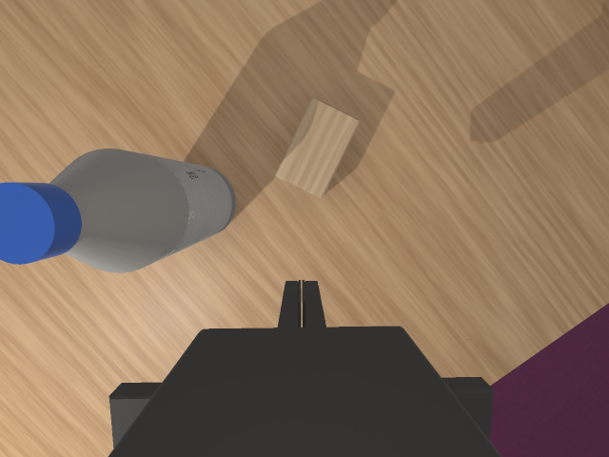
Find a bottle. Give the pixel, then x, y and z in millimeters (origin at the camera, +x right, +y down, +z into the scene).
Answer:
(114, 210), at (-86, -8, 140)

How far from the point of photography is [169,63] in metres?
0.28

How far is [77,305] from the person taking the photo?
0.31 meters

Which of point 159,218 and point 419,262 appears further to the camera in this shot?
point 419,262

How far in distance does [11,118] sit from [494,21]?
1.447ft

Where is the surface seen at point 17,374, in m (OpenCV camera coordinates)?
(-0.299, 0.152, 0.325)

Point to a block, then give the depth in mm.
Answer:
(317, 147), 245 mm

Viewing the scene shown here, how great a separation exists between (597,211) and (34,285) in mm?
539

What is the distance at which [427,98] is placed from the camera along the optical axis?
0.27 m

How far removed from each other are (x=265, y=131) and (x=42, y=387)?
0.35m

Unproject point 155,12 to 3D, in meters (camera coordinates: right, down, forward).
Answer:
(-0.131, -0.190, 0.274)

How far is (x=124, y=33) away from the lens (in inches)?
10.91

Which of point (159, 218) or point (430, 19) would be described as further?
point (430, 19)

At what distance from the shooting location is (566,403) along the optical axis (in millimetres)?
1122

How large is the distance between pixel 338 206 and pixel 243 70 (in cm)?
14.8

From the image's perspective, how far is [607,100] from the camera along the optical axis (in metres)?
0.27

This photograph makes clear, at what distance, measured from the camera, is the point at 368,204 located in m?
0.29

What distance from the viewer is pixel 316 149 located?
0.804 ft
